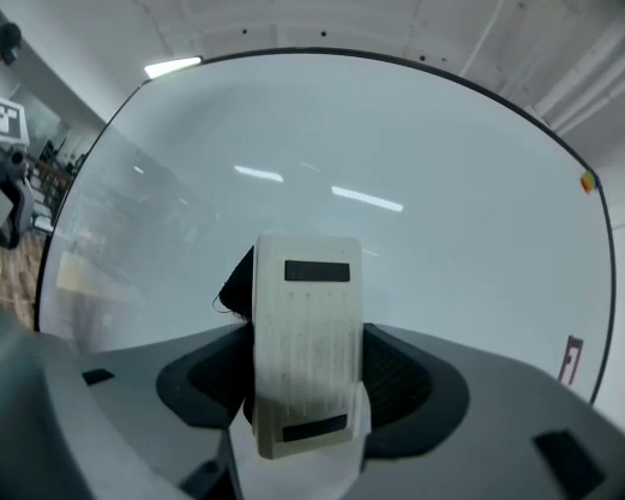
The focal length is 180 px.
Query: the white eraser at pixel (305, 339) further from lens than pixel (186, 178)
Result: No.
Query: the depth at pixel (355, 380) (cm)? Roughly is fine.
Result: 8
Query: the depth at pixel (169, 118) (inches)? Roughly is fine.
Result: 8
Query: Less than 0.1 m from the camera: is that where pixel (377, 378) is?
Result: Yes.
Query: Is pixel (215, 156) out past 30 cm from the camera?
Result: No.
